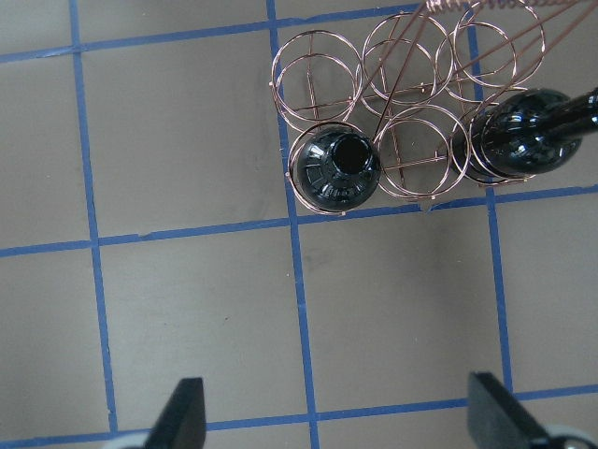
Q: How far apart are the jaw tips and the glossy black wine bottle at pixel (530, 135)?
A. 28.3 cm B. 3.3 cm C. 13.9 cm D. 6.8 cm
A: A. 28.3 cm
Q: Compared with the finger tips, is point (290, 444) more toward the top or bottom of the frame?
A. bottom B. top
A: A. bottom
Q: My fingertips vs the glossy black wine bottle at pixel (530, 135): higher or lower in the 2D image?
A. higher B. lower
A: B. lower
